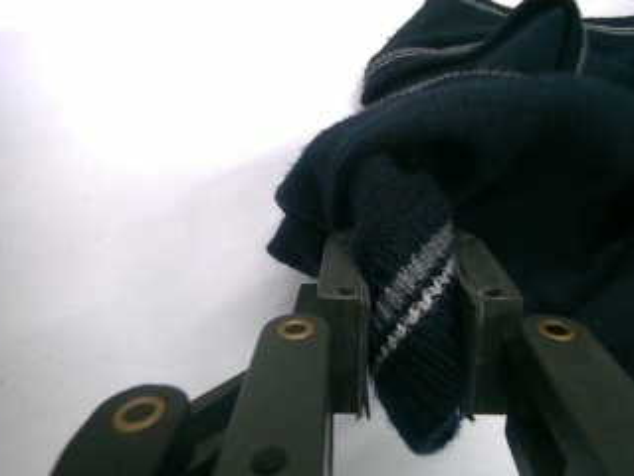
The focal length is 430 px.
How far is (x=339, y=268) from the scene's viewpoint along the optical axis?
9.0cm

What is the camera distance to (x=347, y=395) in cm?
7.9

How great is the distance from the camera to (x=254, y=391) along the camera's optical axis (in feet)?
0.196

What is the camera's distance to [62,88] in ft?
0.692

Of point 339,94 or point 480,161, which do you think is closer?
point 480,161

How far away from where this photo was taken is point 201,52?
0.769 feet

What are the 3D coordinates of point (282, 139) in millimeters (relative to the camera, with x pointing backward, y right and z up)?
(-207, -16, 47)

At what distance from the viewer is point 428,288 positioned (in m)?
0.083

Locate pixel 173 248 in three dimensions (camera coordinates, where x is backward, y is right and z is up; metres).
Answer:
(-0.170, -0.054, -0.004)

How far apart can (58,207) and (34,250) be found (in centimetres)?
2.0

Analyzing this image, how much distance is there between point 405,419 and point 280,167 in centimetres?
13.7

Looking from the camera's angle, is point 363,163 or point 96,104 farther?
point 96,104

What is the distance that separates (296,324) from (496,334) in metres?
0.036

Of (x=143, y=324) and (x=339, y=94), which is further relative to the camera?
(x=339, y=94)

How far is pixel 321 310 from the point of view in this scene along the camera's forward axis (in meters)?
0.080

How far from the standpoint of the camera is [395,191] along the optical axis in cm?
9.2

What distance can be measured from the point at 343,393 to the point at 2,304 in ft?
0.436
